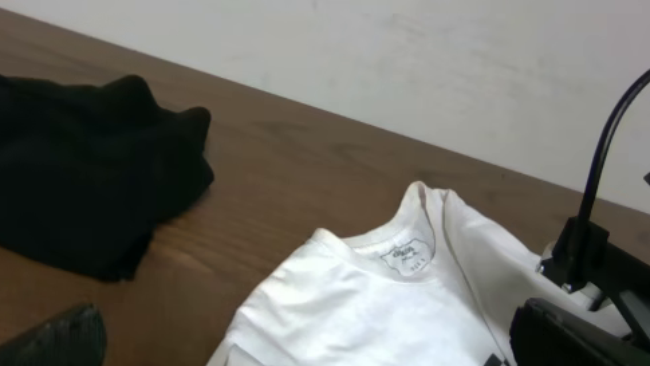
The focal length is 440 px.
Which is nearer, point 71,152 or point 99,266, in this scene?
point 99,266

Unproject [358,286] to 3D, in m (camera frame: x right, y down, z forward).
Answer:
(0.025, 0.078, 0.332)

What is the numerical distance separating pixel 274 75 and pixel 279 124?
3.65 inches

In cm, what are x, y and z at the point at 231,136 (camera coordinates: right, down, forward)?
(-10.4, -5.2, 47.5)

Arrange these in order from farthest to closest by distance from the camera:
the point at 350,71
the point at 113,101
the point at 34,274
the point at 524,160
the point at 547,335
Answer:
1. the point at 524,160
2. the point at 350,71
3. the point at 113,101
4. the point at 34,274
5. the point at 547,335

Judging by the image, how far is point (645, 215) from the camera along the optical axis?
68.3 centimetres

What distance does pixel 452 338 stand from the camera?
0.322 meters

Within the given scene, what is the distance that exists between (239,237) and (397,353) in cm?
14.7

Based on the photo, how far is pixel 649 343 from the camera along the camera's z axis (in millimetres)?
234

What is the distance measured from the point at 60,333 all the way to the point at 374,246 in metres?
0.316

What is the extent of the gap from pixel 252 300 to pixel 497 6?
0.466 m

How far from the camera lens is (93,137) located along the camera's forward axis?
1.068ft

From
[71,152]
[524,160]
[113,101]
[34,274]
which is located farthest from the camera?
[524,160]

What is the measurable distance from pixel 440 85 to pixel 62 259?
49.1 centimetres

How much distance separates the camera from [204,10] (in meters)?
0.544

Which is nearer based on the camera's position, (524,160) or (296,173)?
(296,173)

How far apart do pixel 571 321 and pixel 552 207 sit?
572 millimetres

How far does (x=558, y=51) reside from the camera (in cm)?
56.5

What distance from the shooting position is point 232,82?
59.3cm

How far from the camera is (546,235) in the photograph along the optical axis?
52.3cm

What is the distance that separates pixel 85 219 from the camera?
0.280 metres

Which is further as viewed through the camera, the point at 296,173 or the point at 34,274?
the point at 296,173

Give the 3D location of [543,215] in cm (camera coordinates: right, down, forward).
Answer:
(27.8, 4.1, 56.4)
